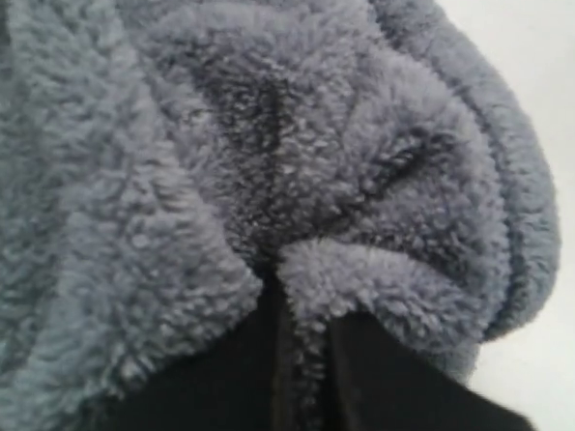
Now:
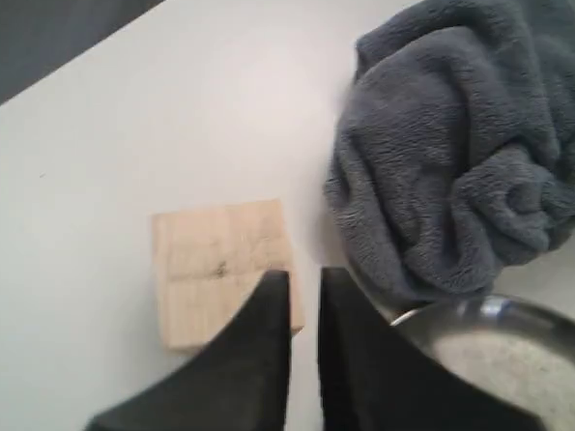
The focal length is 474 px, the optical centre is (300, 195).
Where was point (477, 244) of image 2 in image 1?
out of view
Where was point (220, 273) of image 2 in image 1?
out of view
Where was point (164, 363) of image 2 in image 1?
out of view
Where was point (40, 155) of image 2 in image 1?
out of view
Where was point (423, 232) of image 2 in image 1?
out of view
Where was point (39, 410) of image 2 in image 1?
out of view
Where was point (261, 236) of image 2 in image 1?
out of view
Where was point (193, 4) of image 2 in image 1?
out of view
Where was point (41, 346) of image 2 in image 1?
out of view
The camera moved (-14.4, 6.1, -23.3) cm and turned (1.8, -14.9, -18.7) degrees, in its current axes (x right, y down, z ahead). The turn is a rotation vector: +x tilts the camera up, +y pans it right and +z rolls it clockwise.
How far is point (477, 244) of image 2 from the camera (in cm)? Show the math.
In image 1: out of view, so can't triangulate
Depth by eye ≈ 30.7 cm
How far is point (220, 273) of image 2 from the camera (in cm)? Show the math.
In image 1: out of view, so can't triangulate
Depth by eye ≈ 27.5 cm
